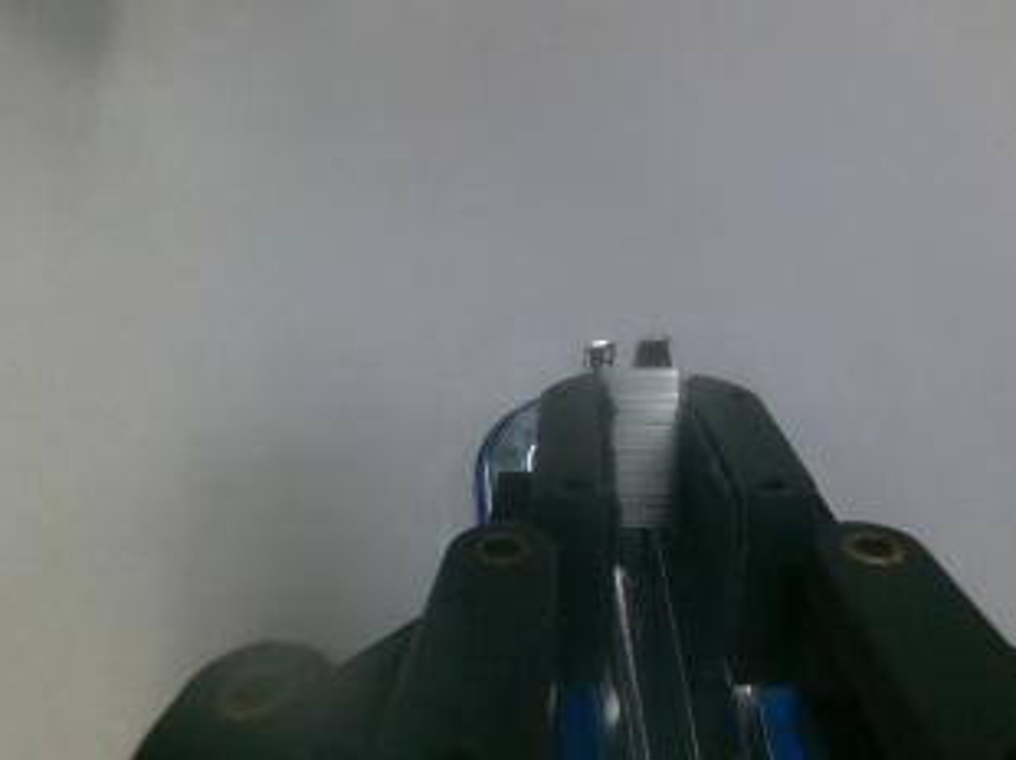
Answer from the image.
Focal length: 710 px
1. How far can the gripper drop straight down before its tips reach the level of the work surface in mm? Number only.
36
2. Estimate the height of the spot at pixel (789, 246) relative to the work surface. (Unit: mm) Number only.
0
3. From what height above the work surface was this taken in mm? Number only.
139
